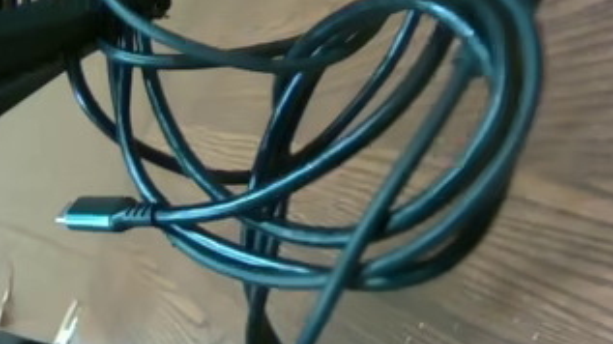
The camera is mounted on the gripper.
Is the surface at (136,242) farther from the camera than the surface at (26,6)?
Yes.
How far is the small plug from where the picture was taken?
168 millimetres.
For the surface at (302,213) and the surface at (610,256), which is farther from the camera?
The surface at (302,213).
